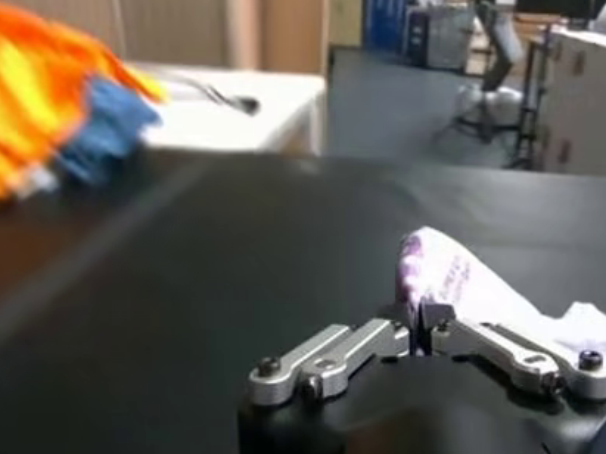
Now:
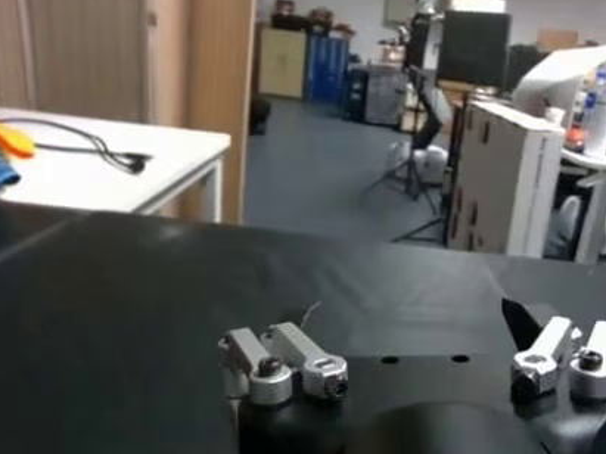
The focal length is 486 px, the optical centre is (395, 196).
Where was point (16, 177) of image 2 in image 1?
[160, 121]
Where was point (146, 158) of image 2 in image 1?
[257, 101]
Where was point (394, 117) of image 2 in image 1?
[458, 60]
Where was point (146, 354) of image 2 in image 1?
[334, 277]
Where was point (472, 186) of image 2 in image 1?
[560, 123]
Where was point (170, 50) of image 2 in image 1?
out of view
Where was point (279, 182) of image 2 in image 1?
[350, 130]
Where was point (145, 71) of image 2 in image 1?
[227, 22]
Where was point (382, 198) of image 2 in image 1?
[454, 142]
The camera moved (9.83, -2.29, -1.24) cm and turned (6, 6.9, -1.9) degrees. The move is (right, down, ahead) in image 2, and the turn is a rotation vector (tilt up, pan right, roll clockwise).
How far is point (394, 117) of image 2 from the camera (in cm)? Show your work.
In image 1: (458, 60)
Lens distortion: small
Corrected for the turn = (458, 60) rotated by (-6, -6.9, 1.9) degrees = (402, 116)
Shift in x = 402 - 394 = 8 px, too small to triangulate
Depth by eye ≈ 627.8 cm
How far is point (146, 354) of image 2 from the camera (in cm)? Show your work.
In image 1: (334, 277)
Lens distortion: small
Corrected for the turn = (334, 277) rotated by (-6, -6.9, 1.9) degrees = (267, 330)
Shift in x = 267 - 146 = 121 px
Pixels from centre = 267 - 395 = -128 px
Depth = (focal length × move right - pixels from centre × move ahead) / shift = (486 × 9.83 - (-128) × (-1.24)) / 121 = (4777.38 - 158.72) / 121 = 4618.66 / 121 = 38.2 cm
